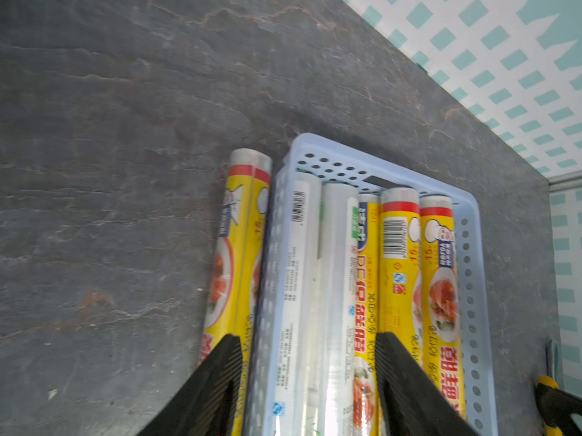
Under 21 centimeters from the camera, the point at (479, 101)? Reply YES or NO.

NO

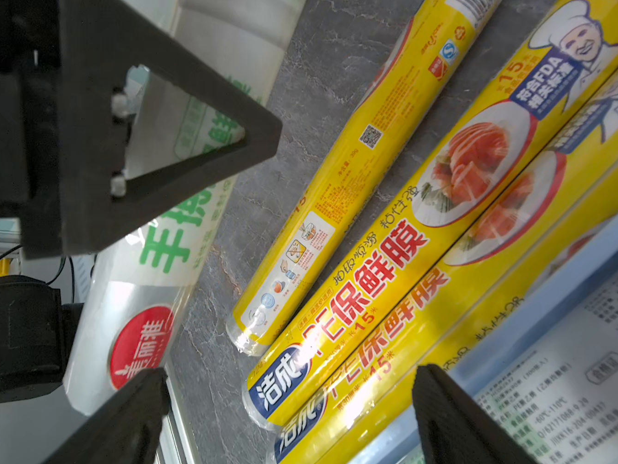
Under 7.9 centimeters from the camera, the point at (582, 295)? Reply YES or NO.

NO

